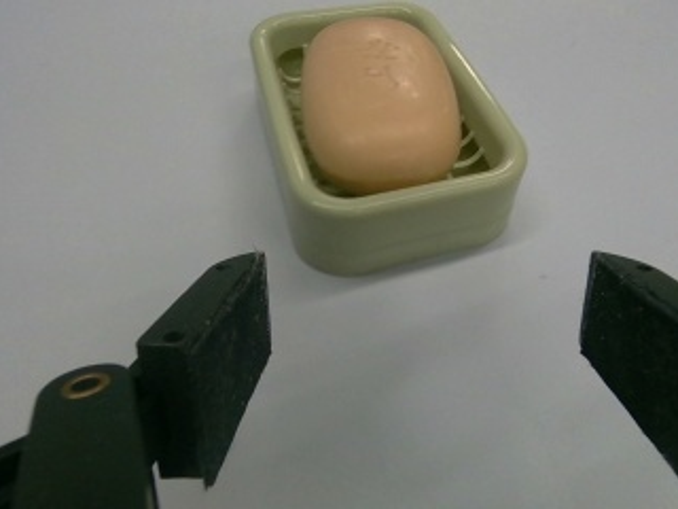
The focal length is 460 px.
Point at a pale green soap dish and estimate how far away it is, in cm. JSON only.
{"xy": [405, 225], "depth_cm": 15.4}
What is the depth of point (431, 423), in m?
0.139
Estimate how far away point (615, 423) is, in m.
0.140
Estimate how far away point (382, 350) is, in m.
0.151
